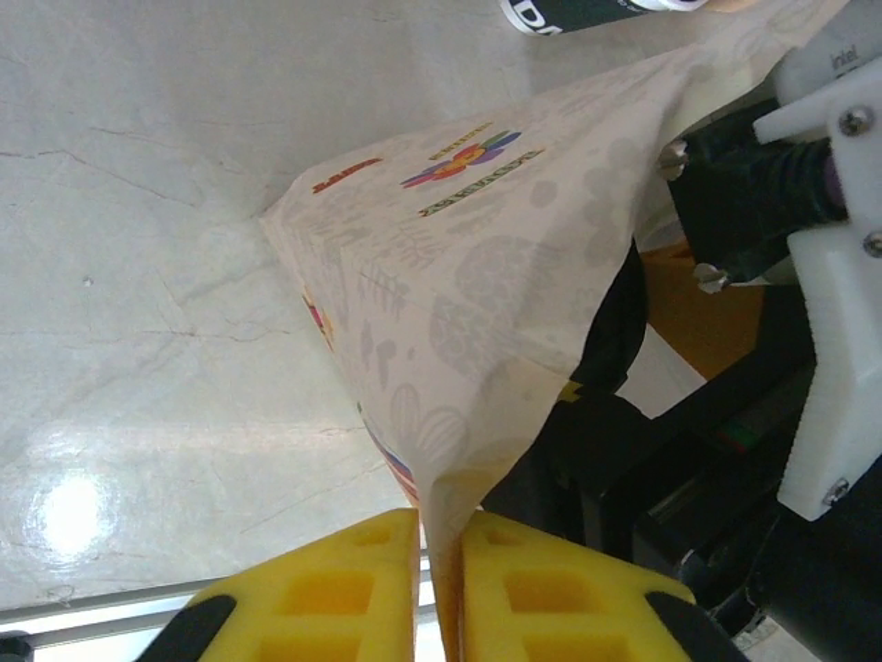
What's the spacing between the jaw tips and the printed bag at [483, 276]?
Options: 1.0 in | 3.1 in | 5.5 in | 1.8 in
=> 1.8 in
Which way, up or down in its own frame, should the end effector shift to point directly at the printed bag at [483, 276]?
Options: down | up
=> up
